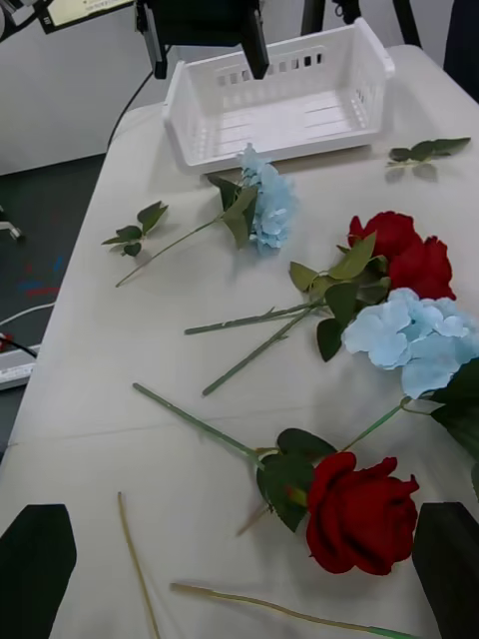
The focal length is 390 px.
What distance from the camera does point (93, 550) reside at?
1.155ft

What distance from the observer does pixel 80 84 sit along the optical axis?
214.7cm

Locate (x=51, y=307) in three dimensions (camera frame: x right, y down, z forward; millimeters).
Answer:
(-803, -61, 1714)

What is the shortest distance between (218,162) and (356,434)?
0.499 meters

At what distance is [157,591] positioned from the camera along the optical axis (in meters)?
0.322

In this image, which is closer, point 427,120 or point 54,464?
point 54,464

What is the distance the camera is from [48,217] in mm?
2193

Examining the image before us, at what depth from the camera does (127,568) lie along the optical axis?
0.337 metres

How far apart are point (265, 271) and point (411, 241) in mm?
184

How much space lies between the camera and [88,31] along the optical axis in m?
1.955

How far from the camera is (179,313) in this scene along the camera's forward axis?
0.515m

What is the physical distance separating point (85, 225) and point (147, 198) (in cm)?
12.1

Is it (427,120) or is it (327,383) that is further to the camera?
(427,120)

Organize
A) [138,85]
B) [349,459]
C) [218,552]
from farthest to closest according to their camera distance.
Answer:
[138,85]
[218,552]
[349,459]

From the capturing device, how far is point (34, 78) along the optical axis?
2119mm

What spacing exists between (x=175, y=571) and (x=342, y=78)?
0.879 metres

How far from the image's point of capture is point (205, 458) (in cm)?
38.5

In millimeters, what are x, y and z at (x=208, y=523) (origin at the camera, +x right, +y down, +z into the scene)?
(-23, 180, 347)

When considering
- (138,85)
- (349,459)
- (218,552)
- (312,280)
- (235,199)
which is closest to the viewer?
(349,459)

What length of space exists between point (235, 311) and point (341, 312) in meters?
0.141

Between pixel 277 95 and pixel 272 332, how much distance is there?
60.2cm

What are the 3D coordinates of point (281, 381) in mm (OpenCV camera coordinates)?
(51, 65, 421)
